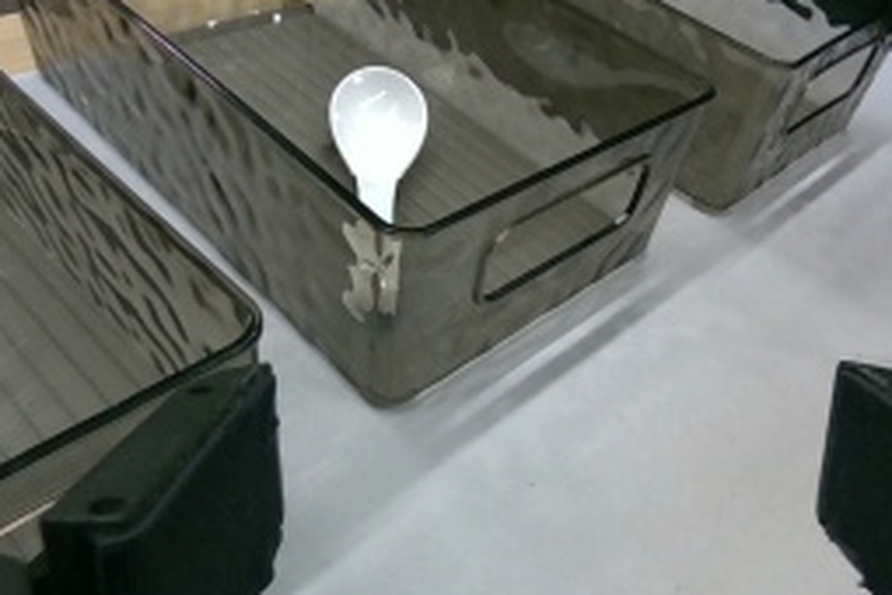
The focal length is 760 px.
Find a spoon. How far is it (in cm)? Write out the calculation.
Position in the image: (376, 103)
Endpoints: (330, 121), (414, 154)
Size in pixels = √((414 - 330)² + (154 - 121)²) = 90 px
Actual size ≈ 3.9 cm
Distance = focal length · actual size / size in pixels = 760 · 3.9 / 90 = 32.9 cm
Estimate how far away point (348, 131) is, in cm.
32.1
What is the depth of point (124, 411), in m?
0.139
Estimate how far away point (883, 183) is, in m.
0.398
